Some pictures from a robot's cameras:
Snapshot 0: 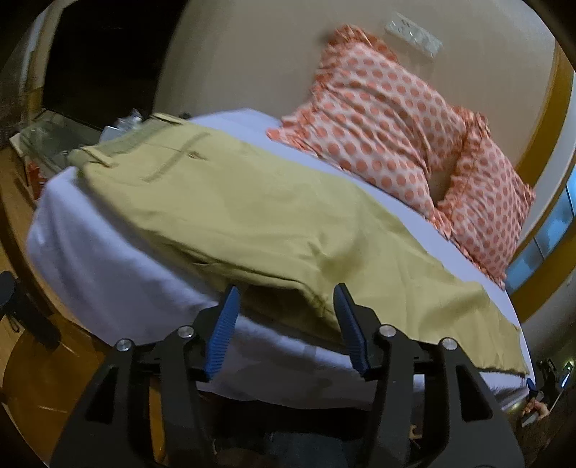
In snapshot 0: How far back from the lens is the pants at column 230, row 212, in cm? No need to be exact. 19
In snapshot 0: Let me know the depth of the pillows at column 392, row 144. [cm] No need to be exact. 48
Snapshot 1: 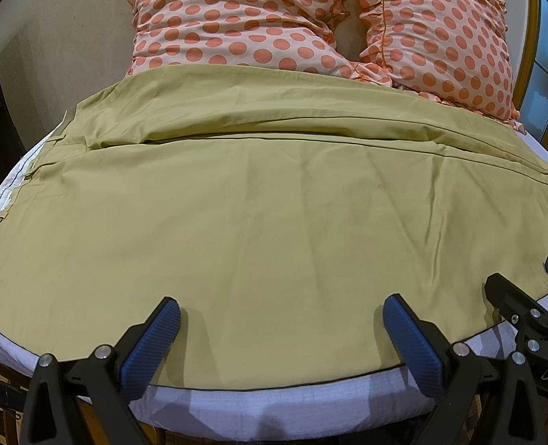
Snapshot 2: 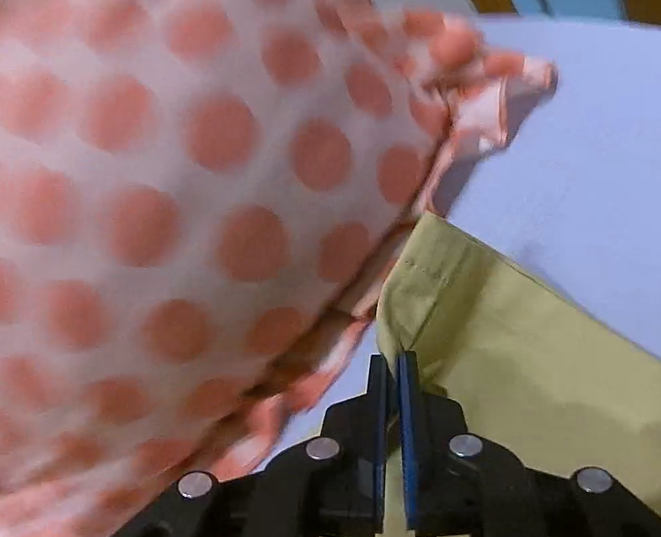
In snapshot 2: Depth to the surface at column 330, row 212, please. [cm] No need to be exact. 15
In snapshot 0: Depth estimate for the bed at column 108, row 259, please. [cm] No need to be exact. 13
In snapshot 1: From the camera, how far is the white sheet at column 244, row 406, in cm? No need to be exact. 9
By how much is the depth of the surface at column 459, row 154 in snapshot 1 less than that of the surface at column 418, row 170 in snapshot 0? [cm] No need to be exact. 30
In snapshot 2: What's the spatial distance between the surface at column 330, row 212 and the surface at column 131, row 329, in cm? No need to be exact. 8
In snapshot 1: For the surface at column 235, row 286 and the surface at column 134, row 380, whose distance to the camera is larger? surface at column 235, row 286
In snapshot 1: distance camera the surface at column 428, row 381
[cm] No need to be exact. 6
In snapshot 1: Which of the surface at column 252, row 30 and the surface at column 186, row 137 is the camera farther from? surface at column 252, row 30
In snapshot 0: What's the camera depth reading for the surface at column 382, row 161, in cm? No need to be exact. 47
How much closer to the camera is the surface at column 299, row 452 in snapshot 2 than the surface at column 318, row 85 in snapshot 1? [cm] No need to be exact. 25
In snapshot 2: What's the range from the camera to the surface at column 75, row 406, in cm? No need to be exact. 14
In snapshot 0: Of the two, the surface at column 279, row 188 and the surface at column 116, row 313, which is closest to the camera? surface at column 116, row 313
